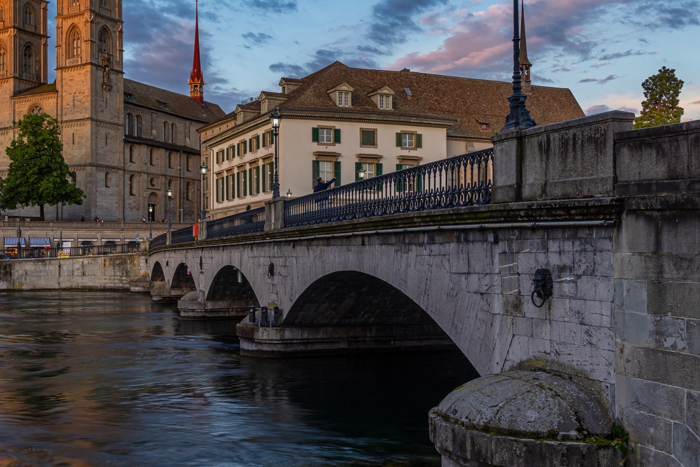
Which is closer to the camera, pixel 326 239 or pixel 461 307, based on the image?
pixel 461 307

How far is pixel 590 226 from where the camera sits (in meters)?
10.1

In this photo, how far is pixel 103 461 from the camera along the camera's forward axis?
554 inches

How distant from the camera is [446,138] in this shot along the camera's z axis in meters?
55.6

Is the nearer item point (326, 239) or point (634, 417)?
point (634, 417)

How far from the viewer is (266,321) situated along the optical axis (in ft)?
84.4

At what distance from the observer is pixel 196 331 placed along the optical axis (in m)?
35.1

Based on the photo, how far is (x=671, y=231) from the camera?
8986mm

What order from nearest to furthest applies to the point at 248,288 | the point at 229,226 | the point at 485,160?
the point at 485,160
the point at 229,226
the point at 248,288

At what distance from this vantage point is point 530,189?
11.3 m

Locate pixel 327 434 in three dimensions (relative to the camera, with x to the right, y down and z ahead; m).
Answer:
(-0.44, 3.83, 16.10)

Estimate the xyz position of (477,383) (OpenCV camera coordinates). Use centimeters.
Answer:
(166, 195, 1108)

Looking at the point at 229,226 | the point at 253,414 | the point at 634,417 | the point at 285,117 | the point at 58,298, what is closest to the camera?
the point at 634,417

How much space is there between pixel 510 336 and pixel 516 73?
381cm

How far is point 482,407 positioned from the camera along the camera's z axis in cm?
1031

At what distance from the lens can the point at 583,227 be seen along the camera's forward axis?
33.5ft

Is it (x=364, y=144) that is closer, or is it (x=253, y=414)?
(x=253, y=414)

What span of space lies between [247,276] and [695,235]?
2124cm

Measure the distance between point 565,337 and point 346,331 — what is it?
15.5 metres

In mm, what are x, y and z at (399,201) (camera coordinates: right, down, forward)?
(941, -622, 16083)

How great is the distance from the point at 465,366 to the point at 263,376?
5685 mm

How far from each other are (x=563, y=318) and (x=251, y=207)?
4599cm

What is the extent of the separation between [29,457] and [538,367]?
29.0ft
